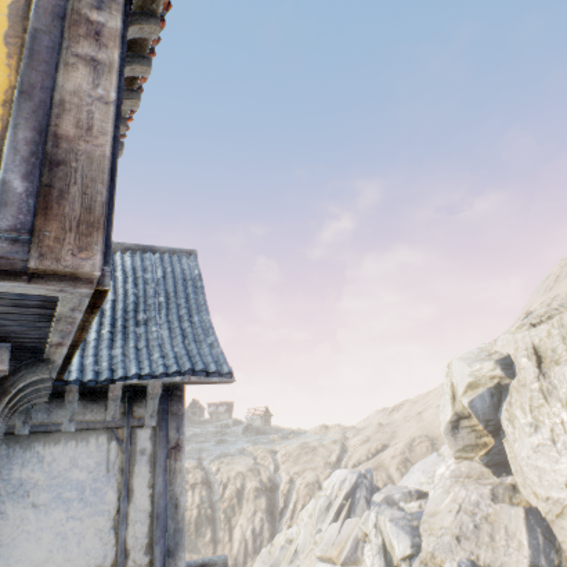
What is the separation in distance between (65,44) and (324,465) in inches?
2522

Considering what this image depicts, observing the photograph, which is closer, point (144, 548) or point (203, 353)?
point (144, 548)

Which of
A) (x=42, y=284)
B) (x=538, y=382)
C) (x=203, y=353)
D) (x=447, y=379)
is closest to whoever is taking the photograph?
(x=42, y=284)

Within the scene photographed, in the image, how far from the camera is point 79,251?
2.34 m

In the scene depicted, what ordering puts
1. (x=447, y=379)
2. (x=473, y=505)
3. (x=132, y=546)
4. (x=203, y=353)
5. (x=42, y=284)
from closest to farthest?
1. (x=42, y=284)
2. (x=132, y=546)
3. (x=203, y=353)
4. (x=473, y=505)
5. (x=447, y=379)

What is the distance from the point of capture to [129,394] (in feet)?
20.2

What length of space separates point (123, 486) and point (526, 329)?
36.1m

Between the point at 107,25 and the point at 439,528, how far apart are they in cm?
3793

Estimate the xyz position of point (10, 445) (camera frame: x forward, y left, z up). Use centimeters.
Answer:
(547, 332, -195)

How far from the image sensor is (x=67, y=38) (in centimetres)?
273

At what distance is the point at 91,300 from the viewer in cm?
277

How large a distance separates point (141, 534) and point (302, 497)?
2026 inches

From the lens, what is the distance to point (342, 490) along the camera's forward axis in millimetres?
43059

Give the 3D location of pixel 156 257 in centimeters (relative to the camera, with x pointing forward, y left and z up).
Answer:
(898, 259, 55)

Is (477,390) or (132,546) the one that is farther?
(477,390)

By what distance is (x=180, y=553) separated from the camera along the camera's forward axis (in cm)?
587

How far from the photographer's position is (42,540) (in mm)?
5312

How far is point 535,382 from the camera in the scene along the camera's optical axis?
31.0m

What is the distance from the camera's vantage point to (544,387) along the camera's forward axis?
99.6ft

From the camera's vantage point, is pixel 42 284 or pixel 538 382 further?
pixel 538 382

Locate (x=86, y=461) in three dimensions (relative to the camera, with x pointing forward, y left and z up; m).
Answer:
(5.74, 2.51, -2.23)

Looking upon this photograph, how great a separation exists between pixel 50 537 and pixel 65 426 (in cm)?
121

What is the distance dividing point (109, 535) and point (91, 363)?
2105mm
